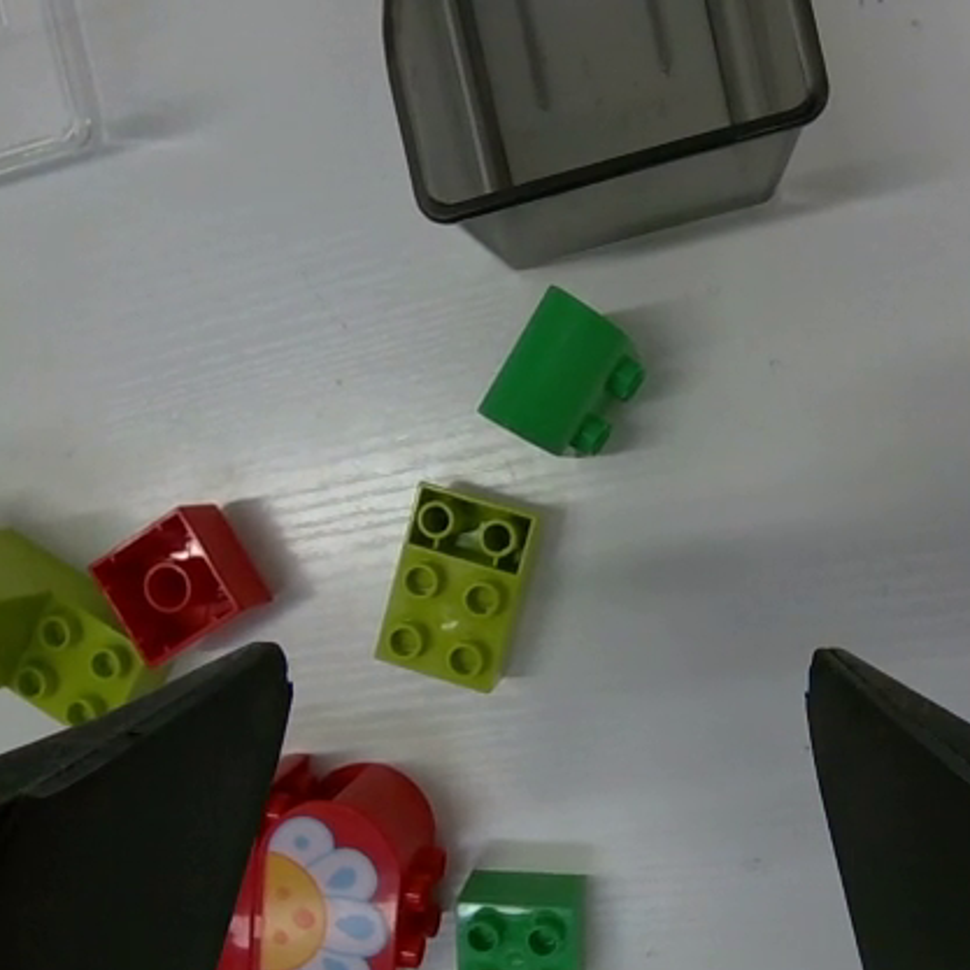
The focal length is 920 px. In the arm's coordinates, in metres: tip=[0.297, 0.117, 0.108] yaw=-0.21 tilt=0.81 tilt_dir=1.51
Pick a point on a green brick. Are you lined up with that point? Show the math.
Green brick: at (519, 952)
Going straight down, the gripper lands at: (615, 598)
Offset right in the picture ≈ -0.023 m
Offset up in the picture ≈ -0.091 m
Picture right, in the arm's axes = (cos(yaw), sin(yaw)) = (cos(-0.21), sin(-0.21)) = (0.978, -0.208)
Picture up, in the arm's axes = (-sin(yaw), cos(yaw)) = (0.208, 0.978)
Move = offset right · picture right + offset up · picture up = -0.023 · (0.978, -0.208) + (-0.091) · (0.208, 0.978) = (-0.041, -0.084) m
Goal = tip + move = (0.297, 0.117) + (-0.041, -0.084) = (0.256, 0.033) m
Length of the move = √((-0.041)² + (-0.084)²) = 0.093 m
Lined up (within 0.02 m)? 0.093 ≥ 0.02, so no
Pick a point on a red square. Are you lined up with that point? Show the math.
Red square: at (182, 580)
Going straight down, the gripper lands at: (615, 598)
Offset right in the picture ≈ -0.114 m
Offset up in the picture ≈ 0.005 m
Picture right, in the arm's axes = (cos(yaw), sin(yaw)) = (cos(-0.21), sin(-0.21)) = (0.978, -0.208)
Picture up, in the arm's axes = (-sin(yaw), cos(yaw)) = (0.208, 0.978)
Move = offset right · picture right + offset up · picture up = -0.114 · (0.978, -0.208) + 0.005 · (0.208, 0.978) = (-0.110, 0.029) m
Goal = tip + move = (0.297, 0.117) + (-0.110, 0.029) = (0.187, 0.146) m
Length of the move = √((-0.110)² + 0.029²) = 0.114 m
Lined up (within 0.02 m)? 0.114 ≥ 0.02, so no
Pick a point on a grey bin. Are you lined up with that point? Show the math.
Grey bin: at (571, 126)
Going straight down, the gripper lands at: (615, 598)
Offset right in the picture ≈ -0.012 m
Offset up in the picture ≈ 0.122 m
Picture right, in the arm's axes = (cos(yaw), sin(yaw)) = (cos(-0.21), sin(-0.21)) = (0.978, -0.208)
Picture up, in the arm's axes = (-sin(yaw), cos(yaw)) = (0.208, 0.978)
Move = offset right · picture right + offset up · picture up = -0.012 · (0.978, -0.208) + 0.122 · (0.208, 0.978) = (0.014, 0.122) m
Goal = tip + move = (0.297, 0.117) + (0.014, 0.122) = (0.311, 0.239) m
Length of the move = √(0.014² + 0.122²) = 0.123 m
Lined up (within 0.02 m)? 0.123 ≥ 0.02, so no
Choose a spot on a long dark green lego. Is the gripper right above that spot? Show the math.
Long dark green lego: at (571, 366)
Going straight down, the gripper lands at: (615, 598)
Offset right in the picture ≈ -0.005 m
Offset up in the picture ≈ 0.056 m
Picture right, in the arm's axes = (cos(yaw), sin(yaw)) = (cos(-0.21), sin(-0.21)) = (0.978, -0.208)
Picture up, in the arm's axes = (-sin(yaw), cos(yaw)) = (0.208, 0.978)
Move = offset right · picture right + offset up · picture up = -0.005 · (0.978, -0.208) + 0.056 · (0.208, 0.978) = (0.007, 0.056) m
Goal = tip + move = (0.297, 0.117) + (0.007, 0.056) = (0.304, 0.173) m
Length of the move = √(0.007² + 0.056²) = 0.056 m
Lined up (within 0.02 m)? 0.056 ≥ 0.02, so no
